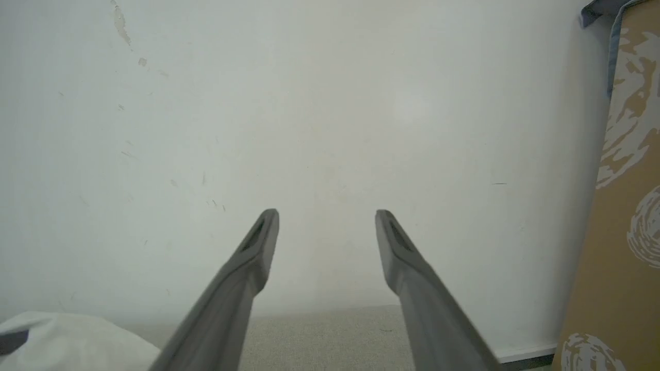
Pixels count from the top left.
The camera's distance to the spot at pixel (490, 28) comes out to 20.3 inches.
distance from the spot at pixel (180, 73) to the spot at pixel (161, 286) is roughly 18.3 inches
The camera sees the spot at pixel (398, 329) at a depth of 17.5 inches.
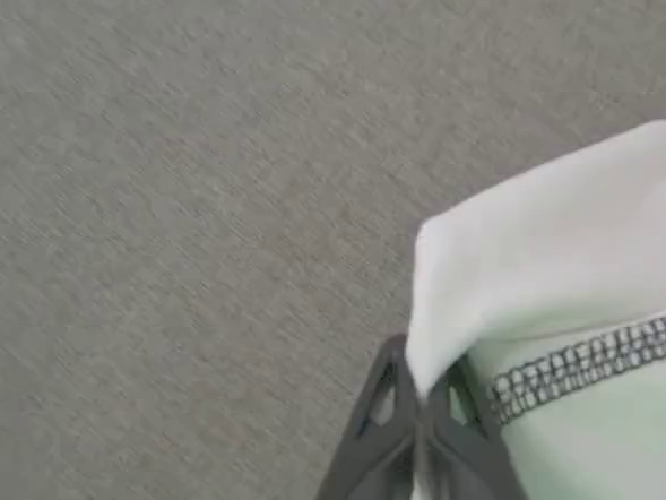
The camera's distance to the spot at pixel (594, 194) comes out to 5.5 inches.
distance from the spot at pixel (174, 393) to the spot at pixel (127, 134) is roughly 3.4 inches
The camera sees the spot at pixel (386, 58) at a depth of 7.4 inches.
